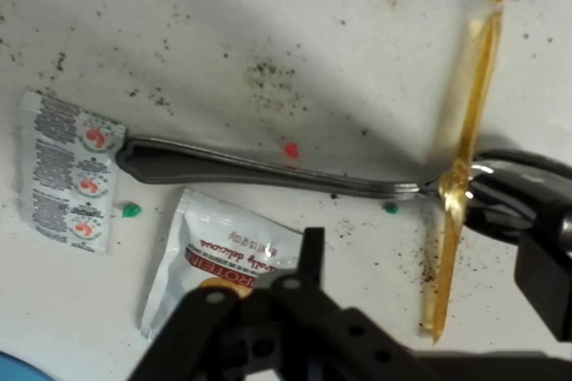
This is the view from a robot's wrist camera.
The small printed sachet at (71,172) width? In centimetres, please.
3.9 cm

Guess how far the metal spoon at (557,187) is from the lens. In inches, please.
6.2 in

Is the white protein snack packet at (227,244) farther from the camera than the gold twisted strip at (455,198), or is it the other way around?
the white protein snack packet

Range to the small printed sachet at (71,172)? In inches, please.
7.5 in

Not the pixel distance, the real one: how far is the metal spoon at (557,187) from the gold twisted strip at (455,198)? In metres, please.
0.035 m

